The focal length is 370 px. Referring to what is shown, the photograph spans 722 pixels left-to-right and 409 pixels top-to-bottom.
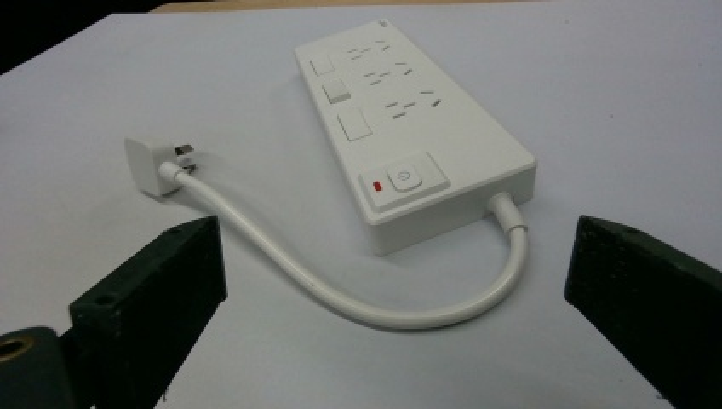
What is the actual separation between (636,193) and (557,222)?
42mm

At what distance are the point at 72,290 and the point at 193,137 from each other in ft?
0.449

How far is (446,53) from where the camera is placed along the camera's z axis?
0.998 ft

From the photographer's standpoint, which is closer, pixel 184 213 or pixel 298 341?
pixel 298 341

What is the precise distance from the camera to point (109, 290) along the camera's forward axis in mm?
62

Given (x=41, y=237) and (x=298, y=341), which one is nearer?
(x=298, y=341)

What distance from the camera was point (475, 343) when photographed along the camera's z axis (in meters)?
0.146

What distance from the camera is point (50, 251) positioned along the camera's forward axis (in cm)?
23.4

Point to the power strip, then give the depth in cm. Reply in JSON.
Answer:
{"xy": [409, 120], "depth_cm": 21.1}

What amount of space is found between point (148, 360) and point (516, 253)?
0.142 meters

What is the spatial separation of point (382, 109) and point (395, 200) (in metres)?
0.077

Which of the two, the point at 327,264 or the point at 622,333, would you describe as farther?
the point at 327,264

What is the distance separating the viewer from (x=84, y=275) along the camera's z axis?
21.3cm

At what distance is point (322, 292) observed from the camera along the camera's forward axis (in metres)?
0.168

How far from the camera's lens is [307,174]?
235mm

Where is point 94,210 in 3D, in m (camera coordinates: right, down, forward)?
(-0.184, 0.004, 0.254)

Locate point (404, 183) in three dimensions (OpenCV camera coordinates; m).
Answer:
(0.021, -0.010, 0.175)

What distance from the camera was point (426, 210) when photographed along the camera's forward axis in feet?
0.562
